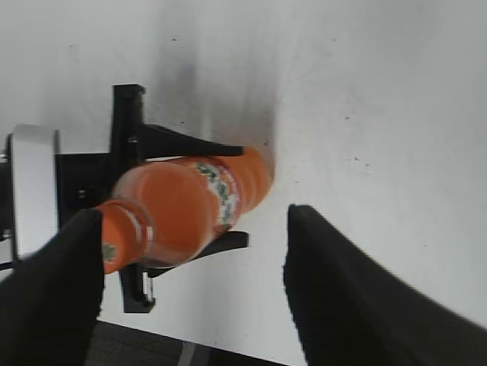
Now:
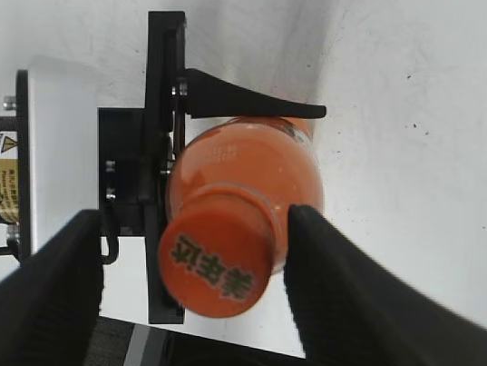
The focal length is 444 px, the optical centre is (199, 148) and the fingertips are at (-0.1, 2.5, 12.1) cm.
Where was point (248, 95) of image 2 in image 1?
[188, 140]
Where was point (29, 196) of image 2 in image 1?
[14, 220]
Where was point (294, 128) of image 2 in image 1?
[213, 164]
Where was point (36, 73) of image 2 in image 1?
[17, 135]
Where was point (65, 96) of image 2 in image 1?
[33, 148]
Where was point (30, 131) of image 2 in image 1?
[13, 175]
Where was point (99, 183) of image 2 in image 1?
[58, 209]
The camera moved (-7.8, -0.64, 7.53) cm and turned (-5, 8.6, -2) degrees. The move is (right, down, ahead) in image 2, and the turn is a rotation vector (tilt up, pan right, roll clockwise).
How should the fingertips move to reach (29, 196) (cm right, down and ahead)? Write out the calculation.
In image 1: (14, 220)
Lens distortion: small
With the camera's turn undone = (14, 220) rotated by (5, -8.6, 2) degrees = (-70, 177)
Disparity in x = -70 - 29 = -99 px
Pixels from centre = -70 - 199 = -269 px
Depth = (focal length * move right - pixels from centre * move ahead) / disparity = (444 * (-7.8) - (-269) * 7.53) / (-99) = (-3463.2 - (-2025.57)) / (-99) = -1437.63 / (-99) = 14.5 cm
Right of the camera = (x - centre x) * depth / focal length = (29 - 199) * 14.5 / 444 = -5.6 cm
Down from the camera = (y - centre y) * depth / focal length = (196 - 148) * 14.5 / 444 = 1.6 cm
From the fingertips = (right, down, depth) - fingertips = (-5.6, 1.6, 14.5) - (-0.1, 2.5, 12.1) = (-5.5, -0.9, 2.4) cm
Between the fingers? no
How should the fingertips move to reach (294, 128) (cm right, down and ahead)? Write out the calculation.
In image 1: (213, 164)
Lens distortion: small
With the camera's turn undone = (213, 164) rotated by (5, -8.6, 2) degrees = (146, 124)
Disparity in x = 146 - 294 = -148 px
Pixels from centre = 146 - 199 = -53 px
Depth = (focal length * move right - pixels from centre * move ahead) / disparity = (444 * (-7.8) - (-53) * 7.53) / (-148) = (-3463.2 - (-399.09)) / (-148) = -3064.11 / (-148) = 20.7 cm
Right of the camera = (x - centre x) * depth / focal length = (294 - 199) * 20.7 / 444 = 4.4 cm
Down from the camera = (y - centre y) * depth / focal length = (128 - 148) * 20.7 / 444 = -0.9 cm
From the fingertips = (right, down, depth) - fingertips = (4.4, -0.9, 20.7) - (-0.1, 2.5, 12.1) = (4.5, -3.4, 8.6) cm
Between the fingers? no
